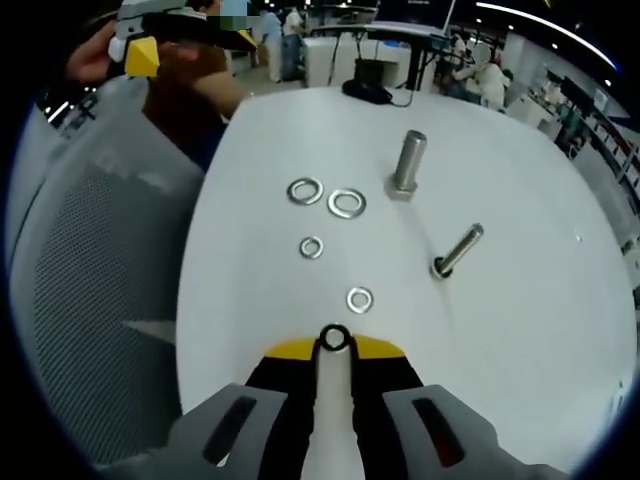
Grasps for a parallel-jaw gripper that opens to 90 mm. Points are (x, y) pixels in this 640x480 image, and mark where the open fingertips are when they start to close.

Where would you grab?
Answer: [[379, 151], [439, 176]]

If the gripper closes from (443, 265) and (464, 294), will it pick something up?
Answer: No

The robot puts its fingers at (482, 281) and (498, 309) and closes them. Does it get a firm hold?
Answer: No

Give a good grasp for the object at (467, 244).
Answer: [[444, 235], [469, 270]]

